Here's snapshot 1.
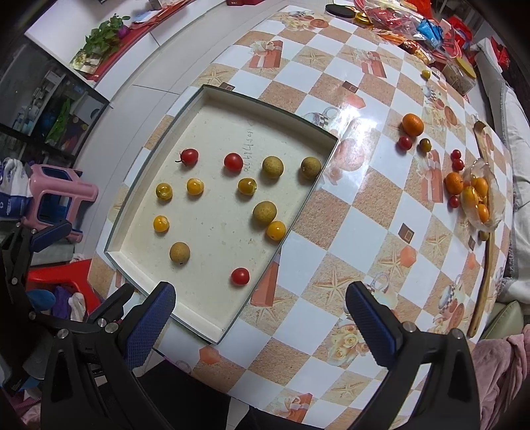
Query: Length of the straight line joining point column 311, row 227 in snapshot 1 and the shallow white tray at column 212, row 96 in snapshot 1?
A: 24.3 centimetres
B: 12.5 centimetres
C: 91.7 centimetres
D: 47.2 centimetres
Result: A
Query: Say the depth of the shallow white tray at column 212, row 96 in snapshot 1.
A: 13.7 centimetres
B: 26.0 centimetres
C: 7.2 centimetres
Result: B
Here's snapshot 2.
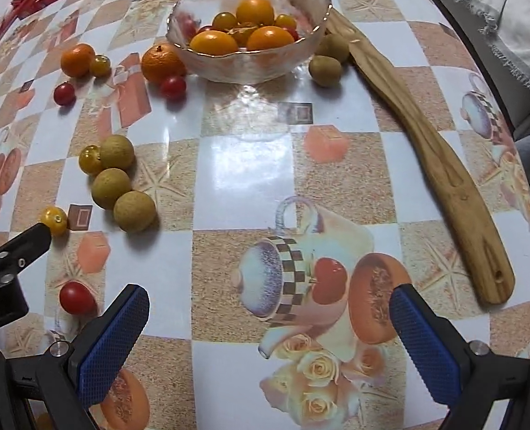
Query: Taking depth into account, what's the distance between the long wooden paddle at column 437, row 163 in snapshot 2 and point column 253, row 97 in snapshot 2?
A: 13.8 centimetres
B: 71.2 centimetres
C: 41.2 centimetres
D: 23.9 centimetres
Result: A
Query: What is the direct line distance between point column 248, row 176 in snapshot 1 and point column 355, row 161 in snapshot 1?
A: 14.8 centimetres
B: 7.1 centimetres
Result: A
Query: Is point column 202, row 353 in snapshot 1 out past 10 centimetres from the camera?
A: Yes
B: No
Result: A
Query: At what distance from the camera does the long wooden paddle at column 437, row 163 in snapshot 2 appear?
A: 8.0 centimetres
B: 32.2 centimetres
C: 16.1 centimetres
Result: C
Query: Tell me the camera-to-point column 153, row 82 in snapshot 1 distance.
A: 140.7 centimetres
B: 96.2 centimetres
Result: B
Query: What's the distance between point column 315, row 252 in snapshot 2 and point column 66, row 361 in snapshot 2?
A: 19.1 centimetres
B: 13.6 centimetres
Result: B
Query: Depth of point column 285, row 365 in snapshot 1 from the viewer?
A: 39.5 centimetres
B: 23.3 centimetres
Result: B
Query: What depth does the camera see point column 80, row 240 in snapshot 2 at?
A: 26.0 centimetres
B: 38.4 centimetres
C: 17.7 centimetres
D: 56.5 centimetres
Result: C
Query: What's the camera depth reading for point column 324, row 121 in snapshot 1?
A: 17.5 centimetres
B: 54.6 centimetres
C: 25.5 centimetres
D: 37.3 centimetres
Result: C
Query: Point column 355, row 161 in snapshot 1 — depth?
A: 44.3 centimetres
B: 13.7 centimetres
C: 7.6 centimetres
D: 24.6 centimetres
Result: D
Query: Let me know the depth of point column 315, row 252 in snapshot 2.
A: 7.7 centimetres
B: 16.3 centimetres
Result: B
